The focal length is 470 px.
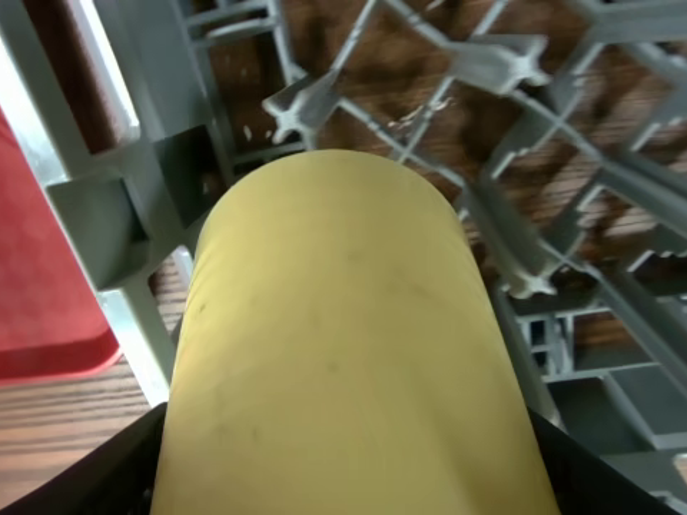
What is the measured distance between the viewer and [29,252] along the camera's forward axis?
9.20 inches

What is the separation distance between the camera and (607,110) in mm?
183

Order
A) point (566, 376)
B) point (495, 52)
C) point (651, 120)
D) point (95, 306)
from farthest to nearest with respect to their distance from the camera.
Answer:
point (95, 306) → point (566, 376) → point (651, 120) → point (495, 52)

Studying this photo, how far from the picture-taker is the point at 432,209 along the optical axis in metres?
0.095

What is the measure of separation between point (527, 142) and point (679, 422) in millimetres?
130

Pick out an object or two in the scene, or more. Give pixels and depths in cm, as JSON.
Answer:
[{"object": "small yellow cup", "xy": [348, 329], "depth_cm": 6.9}]

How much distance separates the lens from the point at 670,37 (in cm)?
14.9

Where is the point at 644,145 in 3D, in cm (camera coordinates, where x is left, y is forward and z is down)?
(-12.2, 18.6, -4.5)

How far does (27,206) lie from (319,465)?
22.8cm

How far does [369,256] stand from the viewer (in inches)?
3.11

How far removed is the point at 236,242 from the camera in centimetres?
8.5

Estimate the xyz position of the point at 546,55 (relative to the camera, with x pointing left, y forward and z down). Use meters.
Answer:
(-0.077, 0.176, -0.077)

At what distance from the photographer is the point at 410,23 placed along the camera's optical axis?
174mm

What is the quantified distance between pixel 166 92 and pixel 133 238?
5.2 cm

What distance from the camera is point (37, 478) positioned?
30.8 cm

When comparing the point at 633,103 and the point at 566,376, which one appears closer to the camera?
the point at 633,103

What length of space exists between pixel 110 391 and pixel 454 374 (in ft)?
0.852

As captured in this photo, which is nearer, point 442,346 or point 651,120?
point 442,346
